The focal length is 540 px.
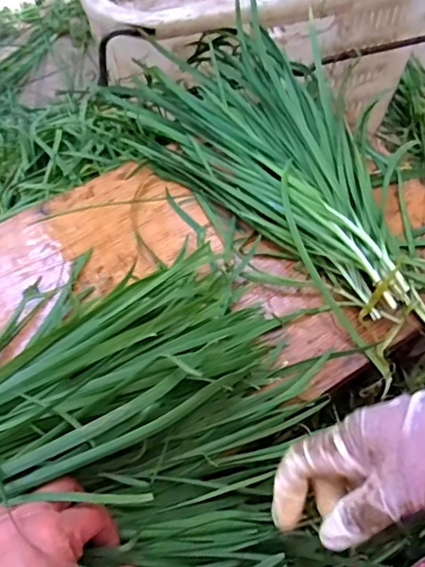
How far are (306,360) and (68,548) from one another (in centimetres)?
23.0

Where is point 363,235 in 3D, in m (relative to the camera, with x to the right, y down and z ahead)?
(0.124, -0.039, 0.437)

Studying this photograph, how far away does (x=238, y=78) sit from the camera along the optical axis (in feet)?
1.94

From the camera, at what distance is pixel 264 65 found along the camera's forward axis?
576mm

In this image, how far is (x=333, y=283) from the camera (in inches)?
18.15

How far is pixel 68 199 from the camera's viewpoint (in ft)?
1.72

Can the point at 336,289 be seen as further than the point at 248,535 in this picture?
Yes

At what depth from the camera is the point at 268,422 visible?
40.2cm

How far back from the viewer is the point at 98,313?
1.340ft

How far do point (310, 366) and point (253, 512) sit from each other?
0.395ft

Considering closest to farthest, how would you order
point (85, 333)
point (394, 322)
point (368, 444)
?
point (368, 444) → point (85, 333) → point (394, 322)

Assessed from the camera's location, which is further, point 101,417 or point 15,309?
point 15,309

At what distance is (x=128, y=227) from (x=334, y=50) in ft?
1.25

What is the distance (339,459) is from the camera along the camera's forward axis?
29.3 cm

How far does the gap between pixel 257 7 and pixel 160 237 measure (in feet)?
0.95

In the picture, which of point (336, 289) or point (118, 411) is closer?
point (118, 411)

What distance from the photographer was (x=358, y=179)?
0.48m

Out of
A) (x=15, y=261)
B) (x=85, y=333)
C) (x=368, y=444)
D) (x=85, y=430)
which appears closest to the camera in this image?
(x=368, y=444)

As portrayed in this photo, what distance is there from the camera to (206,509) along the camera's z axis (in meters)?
0.37

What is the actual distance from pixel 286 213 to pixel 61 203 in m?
0.21

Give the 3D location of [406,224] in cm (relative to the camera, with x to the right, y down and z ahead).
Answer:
(18.0, -5.4, 49.2)

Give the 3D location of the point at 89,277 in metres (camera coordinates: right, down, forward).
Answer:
(-0.108, -0.004, 0.480)

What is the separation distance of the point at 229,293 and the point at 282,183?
0.12 metres
